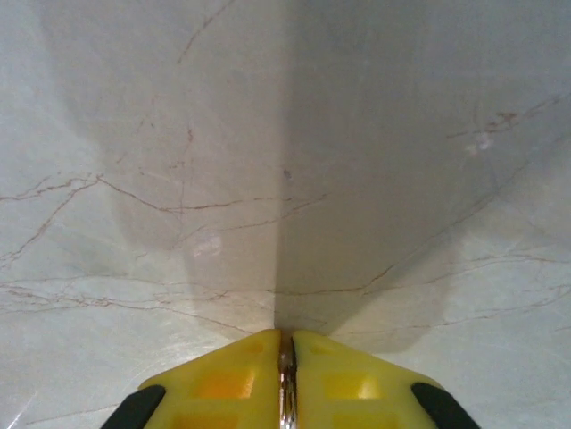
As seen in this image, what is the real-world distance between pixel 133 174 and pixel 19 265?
0.153ft

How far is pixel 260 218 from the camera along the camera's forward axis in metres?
0.074

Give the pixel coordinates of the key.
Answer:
(286, 393)

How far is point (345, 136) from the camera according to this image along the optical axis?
0.063 m

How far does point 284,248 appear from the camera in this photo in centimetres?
7.7

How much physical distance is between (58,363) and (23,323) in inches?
0.72

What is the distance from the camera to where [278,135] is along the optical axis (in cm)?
6.4

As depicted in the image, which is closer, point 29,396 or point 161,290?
point 161,290

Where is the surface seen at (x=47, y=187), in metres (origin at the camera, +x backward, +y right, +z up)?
(-0.076, -0.051, 0.006)

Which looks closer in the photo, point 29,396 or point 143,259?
point 143,259

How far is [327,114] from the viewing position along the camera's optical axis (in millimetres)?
61

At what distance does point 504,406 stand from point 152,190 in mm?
108

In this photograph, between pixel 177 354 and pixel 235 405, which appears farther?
pixel 177 354

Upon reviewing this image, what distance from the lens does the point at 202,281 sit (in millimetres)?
85

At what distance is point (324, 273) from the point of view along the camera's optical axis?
0.079m

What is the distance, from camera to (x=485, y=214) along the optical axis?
0.067m

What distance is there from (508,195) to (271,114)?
0.046 metres

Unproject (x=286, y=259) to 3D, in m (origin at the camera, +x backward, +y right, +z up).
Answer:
(-0.078, 0.001, -0.010)
